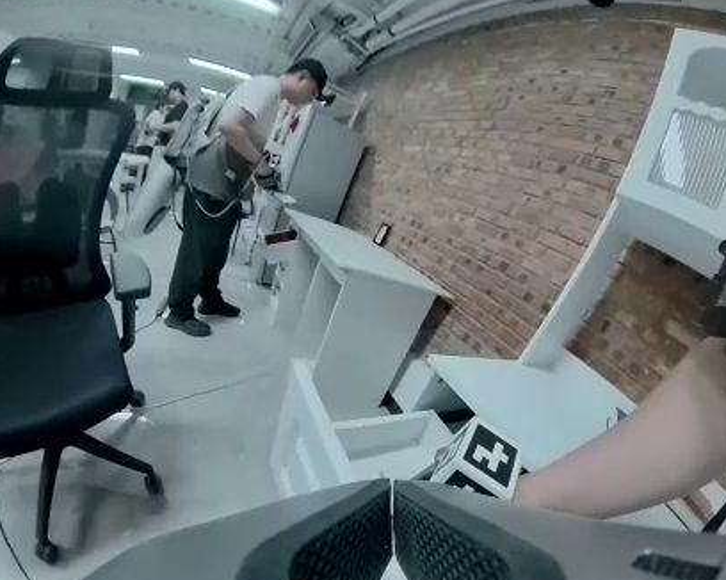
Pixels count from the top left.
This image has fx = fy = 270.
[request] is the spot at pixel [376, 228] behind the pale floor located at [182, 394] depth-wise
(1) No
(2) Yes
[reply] 2
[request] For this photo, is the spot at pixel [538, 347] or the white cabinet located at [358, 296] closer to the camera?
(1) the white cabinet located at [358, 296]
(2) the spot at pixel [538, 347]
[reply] 2
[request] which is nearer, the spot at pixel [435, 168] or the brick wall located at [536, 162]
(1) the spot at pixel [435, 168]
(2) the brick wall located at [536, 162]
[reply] 2
